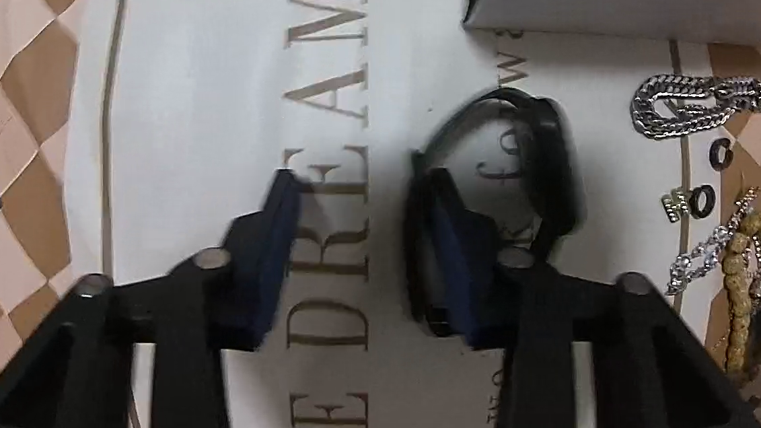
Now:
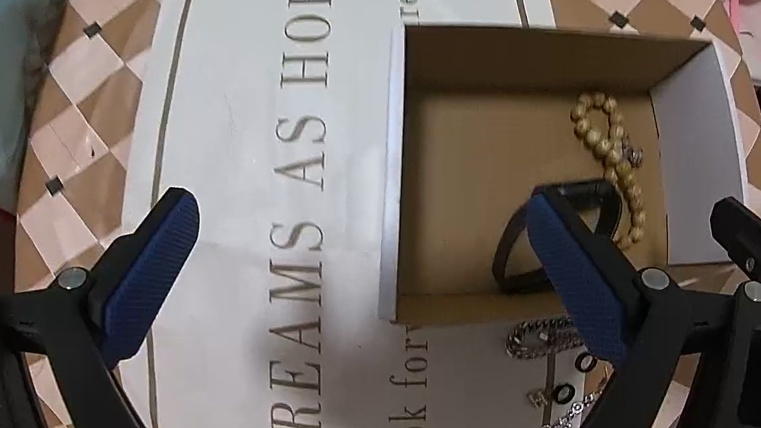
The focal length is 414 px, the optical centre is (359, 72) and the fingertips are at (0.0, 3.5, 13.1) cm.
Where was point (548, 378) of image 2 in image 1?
[683, 173]
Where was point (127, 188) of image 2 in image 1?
out of view
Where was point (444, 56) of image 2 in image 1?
out of view
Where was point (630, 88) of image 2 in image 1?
out of view
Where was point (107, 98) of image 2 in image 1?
out of view
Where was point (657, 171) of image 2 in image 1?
out of view
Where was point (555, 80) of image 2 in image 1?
out of view
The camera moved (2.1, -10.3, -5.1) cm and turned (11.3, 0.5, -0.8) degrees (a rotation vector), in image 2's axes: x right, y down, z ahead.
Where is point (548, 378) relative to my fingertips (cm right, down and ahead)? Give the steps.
Same point in image 1: (683, 173)
Lens distortion: large, but it mostly cancels out here
With the camera's turn undone = (683, 173) rotated by (-11.3, -0.5, 0.8) degrees = (698, 269)
Parallax in x = 698 - 548 = 150 px
Pixels from centre = 698 - 359 = 339 px
Depth = (focal length * move right - pixels from centre * move ahead) / parallax = (414 * 2.1 - 339 * (-5.1)) / 150 = (869.4 - (-1728.9)) / 150 = 2598.3 / 150 = 17.3 cm
Right of the camera: about 11.1 cm
Down from the camera: about 17.9 cm
Offset = (right, down, depth) - fingertips = (11.1, 17.9, 17.3) - (0.0, 3.5, 13.1) = (11.1, 14.4, 4.2) cm
Between the fingers? no
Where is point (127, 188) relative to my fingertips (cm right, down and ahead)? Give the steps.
Same point in image 1: out of view, so can't triangulate
Depth by eye: about 22.0 cm
Right of the camera: about -14.4 cm
Down from the camera: about 7.2 cm
Offset = (right, down, depth) - fingertips = (-14.4, 7.2, 22.0) - (0.0, 3.5, 13.1) = (-14.4, 3.7, 8.9) cm
Between the fingers? no
